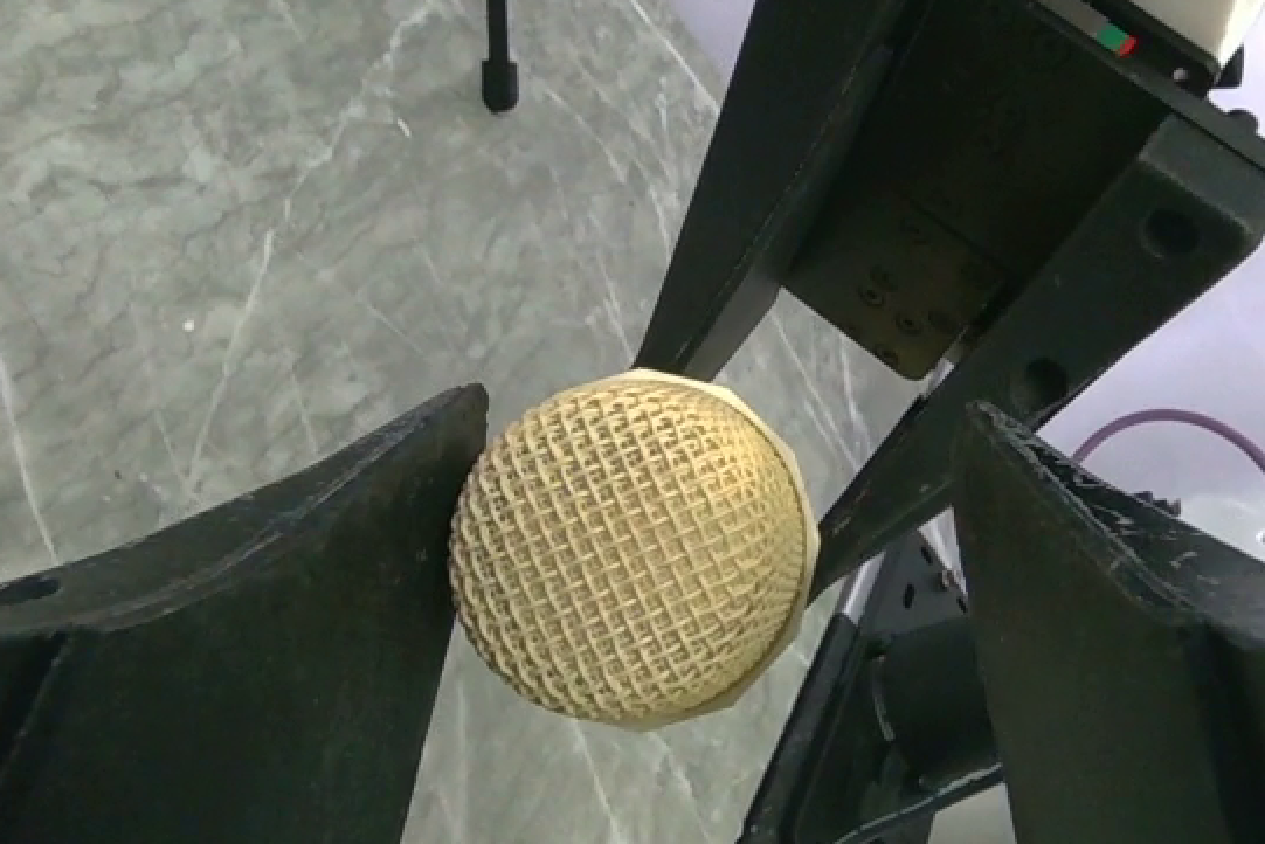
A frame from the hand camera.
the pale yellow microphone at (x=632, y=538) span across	4 cm
